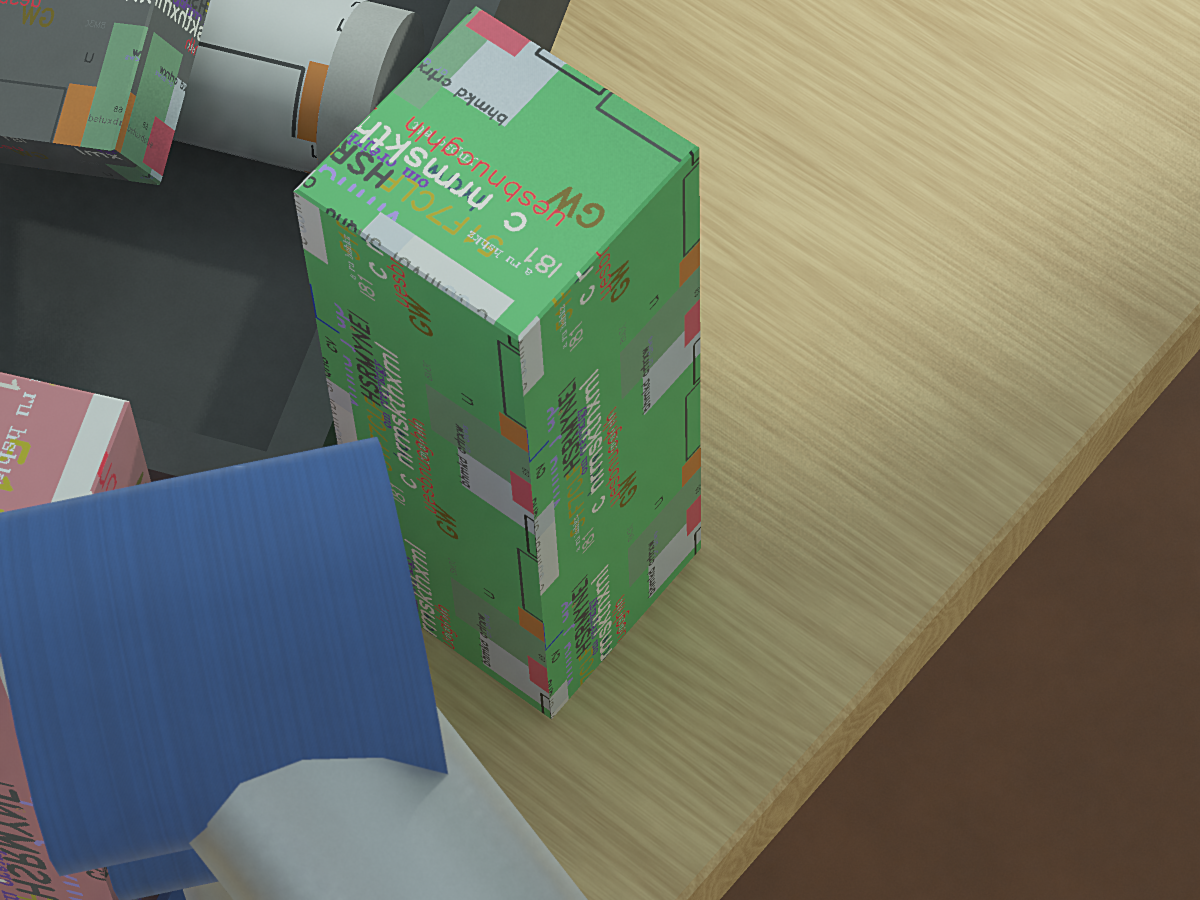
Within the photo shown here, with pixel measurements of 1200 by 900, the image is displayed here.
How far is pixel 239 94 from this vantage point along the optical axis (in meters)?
1.070

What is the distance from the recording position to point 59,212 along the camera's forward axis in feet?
3.619

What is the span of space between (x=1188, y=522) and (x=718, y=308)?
0.700m

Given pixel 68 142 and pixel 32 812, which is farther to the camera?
pixel 68 142

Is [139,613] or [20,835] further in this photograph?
[20,835]

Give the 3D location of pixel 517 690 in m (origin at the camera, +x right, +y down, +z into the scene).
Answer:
(-0.023, 0.067, 1.018)

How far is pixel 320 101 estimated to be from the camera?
1.064 meters

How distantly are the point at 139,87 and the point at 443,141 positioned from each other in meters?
0.186

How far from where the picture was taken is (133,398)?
1070 millimetres

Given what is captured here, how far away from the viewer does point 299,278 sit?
1.089m

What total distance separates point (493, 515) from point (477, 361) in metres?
0.076

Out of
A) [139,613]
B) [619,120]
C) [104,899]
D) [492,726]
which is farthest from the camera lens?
[492,726]

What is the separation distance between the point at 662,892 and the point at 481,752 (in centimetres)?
6.5

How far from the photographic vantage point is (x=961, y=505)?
1048mm

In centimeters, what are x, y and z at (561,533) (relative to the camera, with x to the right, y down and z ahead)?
(-1.0, 2.1, 94.0)

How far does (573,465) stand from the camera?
91.9cm

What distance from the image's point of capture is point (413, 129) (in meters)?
0.873
